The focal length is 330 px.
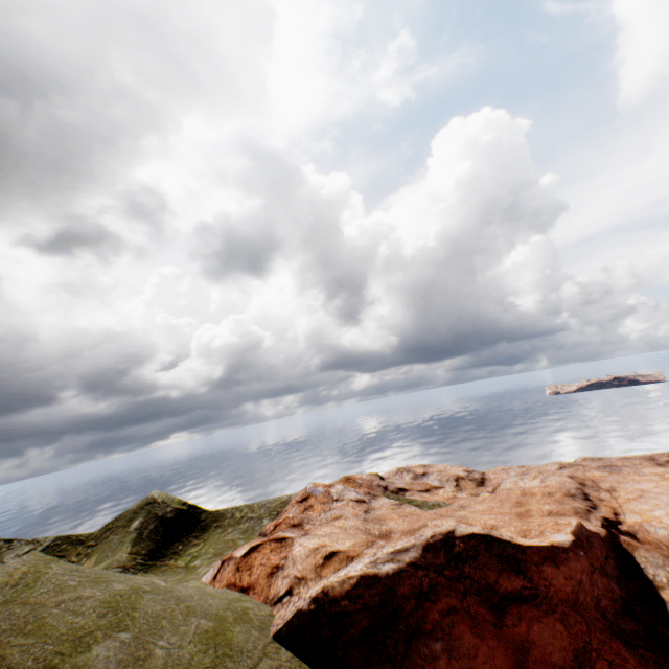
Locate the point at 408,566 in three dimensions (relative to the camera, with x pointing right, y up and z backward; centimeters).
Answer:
(347, -1091, -1577)

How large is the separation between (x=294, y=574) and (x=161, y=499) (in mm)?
20630

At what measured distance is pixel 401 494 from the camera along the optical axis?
34.4m

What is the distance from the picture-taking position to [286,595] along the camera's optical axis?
15203 mm

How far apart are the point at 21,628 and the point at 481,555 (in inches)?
697

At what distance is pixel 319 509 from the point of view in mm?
25047

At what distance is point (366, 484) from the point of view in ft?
110

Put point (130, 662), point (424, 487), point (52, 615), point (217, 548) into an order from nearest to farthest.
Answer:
point (130, 662), point (52, 615), point (217, 548), point (424, 487)

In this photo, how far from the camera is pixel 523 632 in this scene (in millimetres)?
15133

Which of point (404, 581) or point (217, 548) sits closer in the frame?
point (404, 581)

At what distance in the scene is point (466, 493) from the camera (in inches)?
1475

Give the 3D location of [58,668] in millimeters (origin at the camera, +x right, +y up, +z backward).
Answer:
(-7278, -8791, -8805)

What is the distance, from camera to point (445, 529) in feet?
56.4

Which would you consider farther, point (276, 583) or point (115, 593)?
point (276, 583)

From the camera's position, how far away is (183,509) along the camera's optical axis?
30.6 meters

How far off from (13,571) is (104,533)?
72.6 ft

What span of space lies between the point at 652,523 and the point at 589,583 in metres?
15.0

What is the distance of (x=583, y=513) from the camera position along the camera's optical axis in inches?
1047

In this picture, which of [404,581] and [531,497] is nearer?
[404,581]

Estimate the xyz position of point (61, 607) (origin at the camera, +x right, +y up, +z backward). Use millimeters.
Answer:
(-8708, -8708, -10656)

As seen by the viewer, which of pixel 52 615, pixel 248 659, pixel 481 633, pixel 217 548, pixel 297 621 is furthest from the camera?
pixel 217 548

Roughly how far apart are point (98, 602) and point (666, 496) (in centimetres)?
4434

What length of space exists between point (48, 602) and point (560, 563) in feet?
71.8
